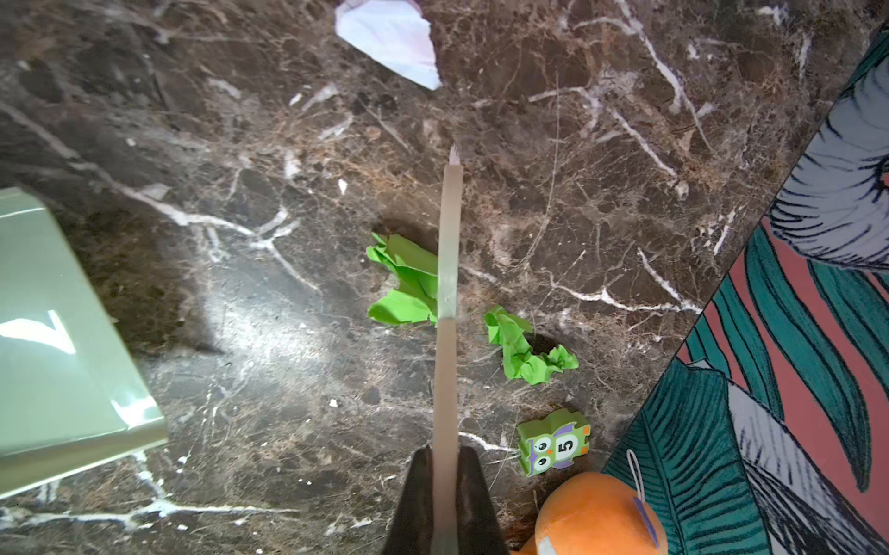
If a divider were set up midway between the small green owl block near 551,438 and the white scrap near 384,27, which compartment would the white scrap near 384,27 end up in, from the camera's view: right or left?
left
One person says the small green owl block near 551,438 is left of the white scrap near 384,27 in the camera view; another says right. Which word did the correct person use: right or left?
right
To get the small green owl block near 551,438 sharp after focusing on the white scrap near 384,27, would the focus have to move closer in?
no
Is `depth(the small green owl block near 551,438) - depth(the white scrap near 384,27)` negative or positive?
positive
